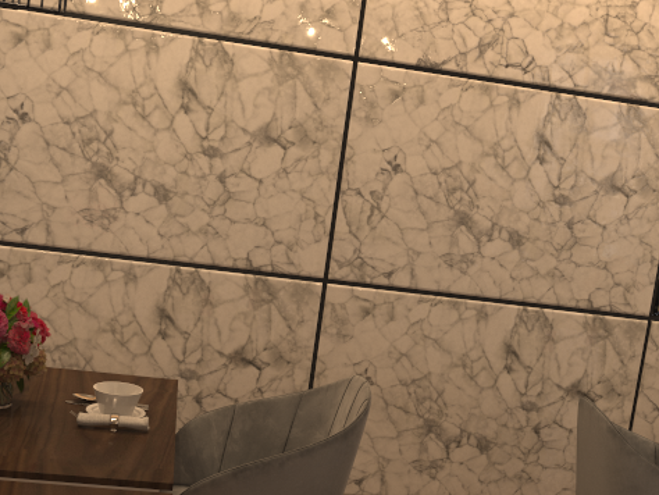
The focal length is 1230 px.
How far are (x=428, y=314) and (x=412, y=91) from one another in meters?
0.81

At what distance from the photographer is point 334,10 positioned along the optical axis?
4.27m

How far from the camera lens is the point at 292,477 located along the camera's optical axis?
3.00 meters

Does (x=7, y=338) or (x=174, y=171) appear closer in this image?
(x=7, y=338)

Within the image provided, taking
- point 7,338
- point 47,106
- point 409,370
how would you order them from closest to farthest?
point 7,338 → point 47,106 → point 409,370

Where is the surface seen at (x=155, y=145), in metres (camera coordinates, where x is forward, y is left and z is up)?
(4.28, 0.59, 0.35)

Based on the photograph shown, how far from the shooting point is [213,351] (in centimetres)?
441

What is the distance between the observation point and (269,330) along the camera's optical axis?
14.5 feet

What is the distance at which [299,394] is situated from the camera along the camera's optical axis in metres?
3.46

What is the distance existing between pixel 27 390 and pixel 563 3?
2.30m

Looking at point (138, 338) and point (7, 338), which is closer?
point (7, 338)

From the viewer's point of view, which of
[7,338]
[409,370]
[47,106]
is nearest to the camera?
[7,338]

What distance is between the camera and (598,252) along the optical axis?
451 cm

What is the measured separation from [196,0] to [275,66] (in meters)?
0.34

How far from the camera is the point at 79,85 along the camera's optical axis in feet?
13.9

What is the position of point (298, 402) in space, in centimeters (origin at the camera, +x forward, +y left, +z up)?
(346, 9, -44)

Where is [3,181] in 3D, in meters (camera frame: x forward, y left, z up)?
(4.25, 1.09, 0.22)

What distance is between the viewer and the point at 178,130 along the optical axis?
4283 mm

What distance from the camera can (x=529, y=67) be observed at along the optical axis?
172 inches

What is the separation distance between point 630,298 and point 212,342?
1.56m

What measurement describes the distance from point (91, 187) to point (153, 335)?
56cm

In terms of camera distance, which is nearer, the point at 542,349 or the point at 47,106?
the point at 47,106

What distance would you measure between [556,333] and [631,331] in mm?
295
